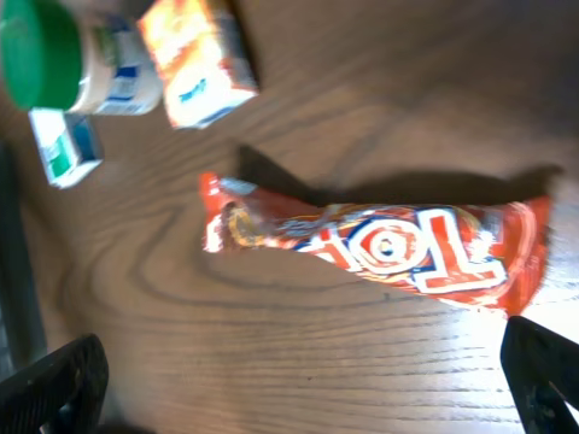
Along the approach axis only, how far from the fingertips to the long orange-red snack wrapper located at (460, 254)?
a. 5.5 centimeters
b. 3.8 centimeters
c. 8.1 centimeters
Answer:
a.
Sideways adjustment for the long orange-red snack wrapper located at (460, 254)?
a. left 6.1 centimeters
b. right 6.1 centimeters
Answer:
b.
